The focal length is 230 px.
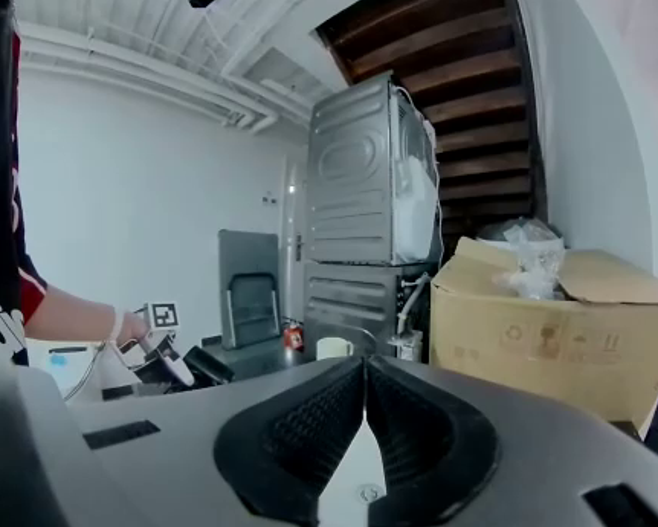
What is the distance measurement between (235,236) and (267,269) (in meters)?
0.48

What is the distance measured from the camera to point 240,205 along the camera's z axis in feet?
7.90

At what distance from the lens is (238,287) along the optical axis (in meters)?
2.21

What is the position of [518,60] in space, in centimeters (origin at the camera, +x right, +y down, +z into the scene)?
(112.4, -126.5, 79.5)

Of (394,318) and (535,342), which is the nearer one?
(535,342)

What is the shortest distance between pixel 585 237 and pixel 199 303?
2.91 metres

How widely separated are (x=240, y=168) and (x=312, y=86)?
3.738 ft

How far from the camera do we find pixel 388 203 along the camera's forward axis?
2.719 feet

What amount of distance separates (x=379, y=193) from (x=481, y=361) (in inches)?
26.54

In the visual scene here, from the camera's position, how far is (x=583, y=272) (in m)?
0.36

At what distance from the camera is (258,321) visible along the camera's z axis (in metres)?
2.35

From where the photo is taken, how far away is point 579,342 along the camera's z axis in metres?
0.25

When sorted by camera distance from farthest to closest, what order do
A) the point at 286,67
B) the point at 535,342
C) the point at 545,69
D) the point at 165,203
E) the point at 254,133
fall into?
the point at 254,133, the point at 165,203, the point at 286,67, the point at 545,69, the point at 535,342

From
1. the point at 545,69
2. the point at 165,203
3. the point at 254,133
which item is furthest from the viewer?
the point at 254,133

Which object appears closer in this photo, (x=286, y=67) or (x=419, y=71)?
(x=419, y=71)

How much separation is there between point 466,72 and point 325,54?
101.4 centimetres

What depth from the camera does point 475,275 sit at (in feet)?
1.84

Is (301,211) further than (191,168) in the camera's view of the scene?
Yes

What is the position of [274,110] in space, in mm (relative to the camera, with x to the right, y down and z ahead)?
(-599, -1483, 2017)

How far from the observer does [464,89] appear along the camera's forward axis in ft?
3.82

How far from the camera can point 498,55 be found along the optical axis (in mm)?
865

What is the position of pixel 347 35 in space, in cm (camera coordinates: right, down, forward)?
(4.9, -154.3, 114.8)

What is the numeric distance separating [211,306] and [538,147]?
3.24 m
